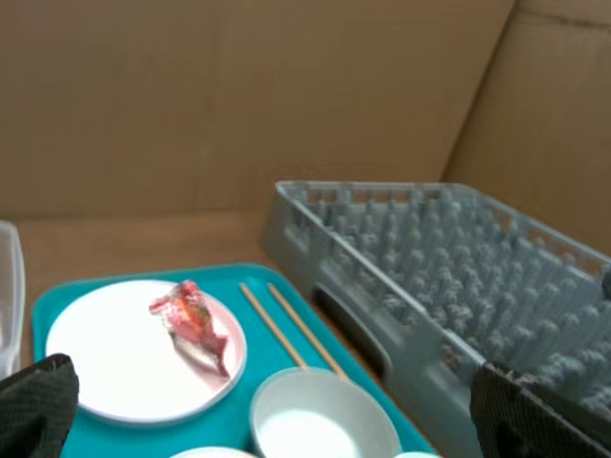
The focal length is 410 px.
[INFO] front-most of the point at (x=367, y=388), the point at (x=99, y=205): the point at (x=367, y=388)
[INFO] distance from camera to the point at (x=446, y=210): 87.2 cm
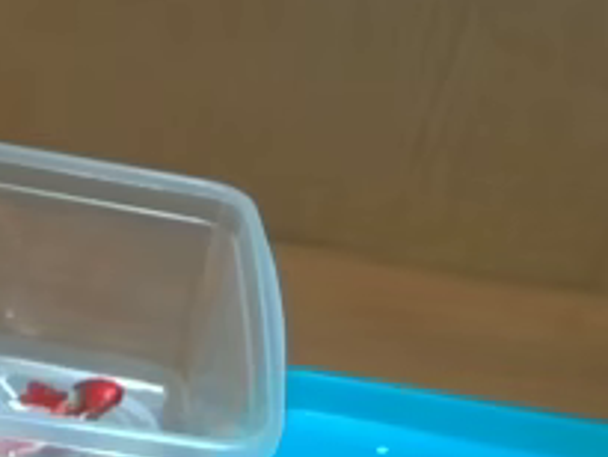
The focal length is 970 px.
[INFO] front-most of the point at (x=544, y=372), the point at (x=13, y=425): the point at (x=13, y=425)
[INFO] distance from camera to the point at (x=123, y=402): 40.4 cm
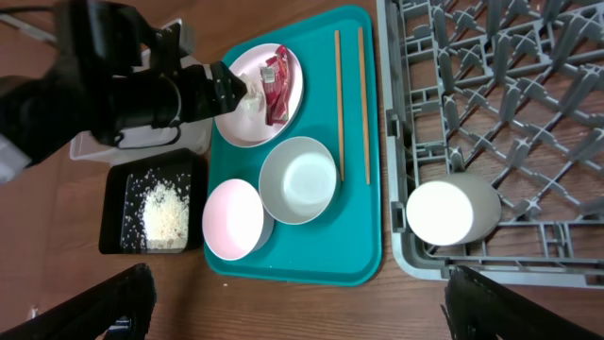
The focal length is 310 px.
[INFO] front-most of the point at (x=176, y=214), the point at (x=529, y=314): the point at (x=529, y=314)
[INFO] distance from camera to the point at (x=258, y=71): 54.1 cm
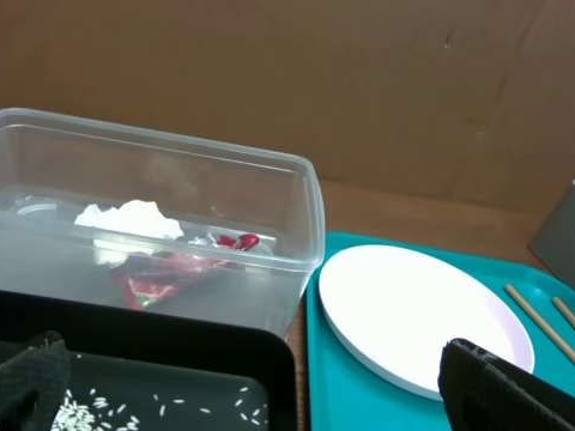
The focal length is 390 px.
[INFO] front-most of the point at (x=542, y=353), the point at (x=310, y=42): the point at (x=542, y=353)
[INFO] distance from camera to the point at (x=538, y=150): 61.3 cm
